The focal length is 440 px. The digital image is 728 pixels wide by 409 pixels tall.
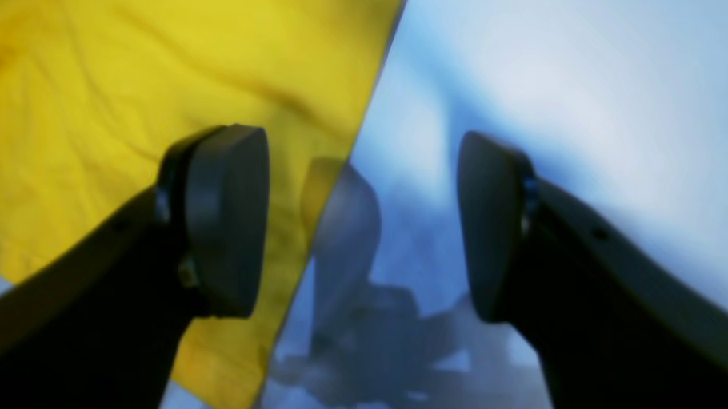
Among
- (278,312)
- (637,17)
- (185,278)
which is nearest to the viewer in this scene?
(185,278)

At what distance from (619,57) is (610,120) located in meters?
0.019

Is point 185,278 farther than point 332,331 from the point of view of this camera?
No

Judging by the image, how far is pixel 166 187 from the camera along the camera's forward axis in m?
0.082

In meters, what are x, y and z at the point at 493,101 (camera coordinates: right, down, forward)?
(0.043, -0.034, 0.145)

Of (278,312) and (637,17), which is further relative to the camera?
(278,312)

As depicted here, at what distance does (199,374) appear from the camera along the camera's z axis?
0.196 meters

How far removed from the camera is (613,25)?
133mm

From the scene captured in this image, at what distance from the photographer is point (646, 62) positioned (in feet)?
0.437

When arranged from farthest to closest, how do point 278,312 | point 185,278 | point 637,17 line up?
point 278,312 → point 637,17 → point 185,278

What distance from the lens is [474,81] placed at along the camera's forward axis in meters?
0.146

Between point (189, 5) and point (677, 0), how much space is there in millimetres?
164

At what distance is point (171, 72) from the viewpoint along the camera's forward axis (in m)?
0.175

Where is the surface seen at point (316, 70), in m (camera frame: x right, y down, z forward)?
(-0.017, -0.048, 0.158)

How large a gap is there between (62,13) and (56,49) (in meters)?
0.016

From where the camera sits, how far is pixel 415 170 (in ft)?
0.510

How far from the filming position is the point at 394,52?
150 mm

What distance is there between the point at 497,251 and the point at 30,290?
7.9 cm

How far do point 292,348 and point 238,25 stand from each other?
130mm

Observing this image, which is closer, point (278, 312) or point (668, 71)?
point (668, 71)

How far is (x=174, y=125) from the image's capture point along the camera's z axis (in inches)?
7.07

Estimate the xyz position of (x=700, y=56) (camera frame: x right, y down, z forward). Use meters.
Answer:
(0.099, -0.044, 0.129)

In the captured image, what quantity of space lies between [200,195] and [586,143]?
0.120 meters
